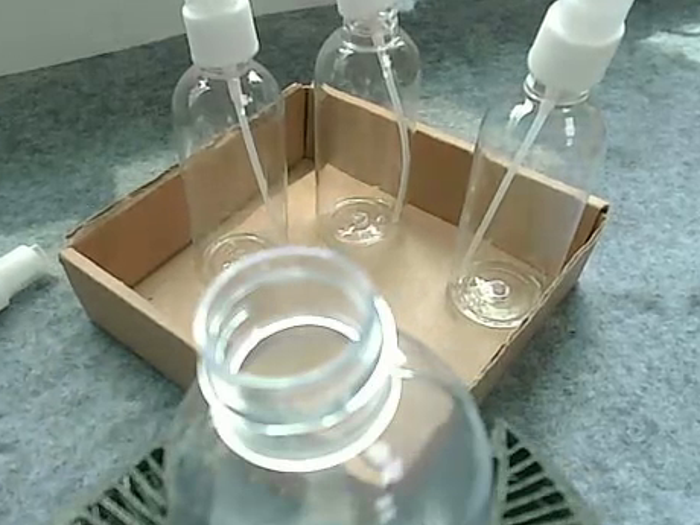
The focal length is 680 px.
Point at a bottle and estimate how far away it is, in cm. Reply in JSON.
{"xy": [545, 134], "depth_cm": 21.7}
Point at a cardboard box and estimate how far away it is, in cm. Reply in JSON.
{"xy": [125, 259], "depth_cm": 29.5}
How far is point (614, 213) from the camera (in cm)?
33.0
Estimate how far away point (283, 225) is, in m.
0.290
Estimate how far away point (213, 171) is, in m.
0.251
